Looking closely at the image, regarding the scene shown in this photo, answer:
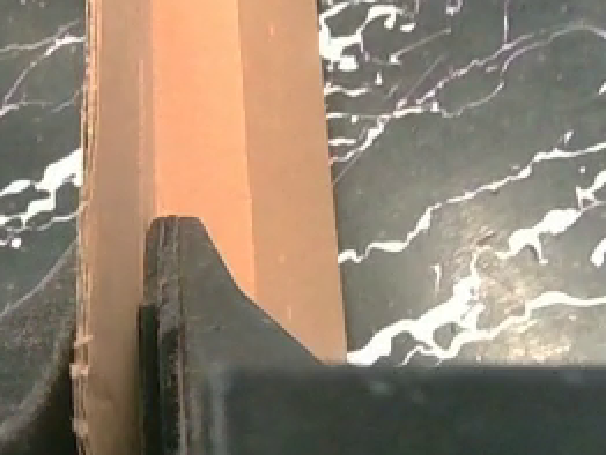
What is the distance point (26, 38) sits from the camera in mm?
436

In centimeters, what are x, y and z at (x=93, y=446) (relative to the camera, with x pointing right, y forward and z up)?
(-2.0, 8.6, -2.1)

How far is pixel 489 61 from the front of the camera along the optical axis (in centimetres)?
39.4

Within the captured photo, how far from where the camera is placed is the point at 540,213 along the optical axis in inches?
14.98

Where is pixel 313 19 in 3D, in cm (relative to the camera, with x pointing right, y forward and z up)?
(0.4, 39.5, 9.1)

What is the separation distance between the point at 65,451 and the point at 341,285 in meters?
0.30

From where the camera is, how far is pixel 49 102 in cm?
42.7

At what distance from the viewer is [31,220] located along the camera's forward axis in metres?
0.42

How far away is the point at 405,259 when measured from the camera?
1.268 ft

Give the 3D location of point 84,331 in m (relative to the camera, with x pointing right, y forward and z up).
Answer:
(-0.022, 0.091, -0.010)

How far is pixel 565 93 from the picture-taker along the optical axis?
38.7cm

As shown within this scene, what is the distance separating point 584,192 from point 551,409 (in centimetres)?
35.8

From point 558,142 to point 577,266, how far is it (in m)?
0.05

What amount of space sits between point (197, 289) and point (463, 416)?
0.07 m

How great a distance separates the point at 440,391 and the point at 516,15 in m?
0.38

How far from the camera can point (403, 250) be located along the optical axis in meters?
0.39

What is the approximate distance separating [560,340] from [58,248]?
0.715 ft

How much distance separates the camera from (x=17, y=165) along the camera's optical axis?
0.42 meters
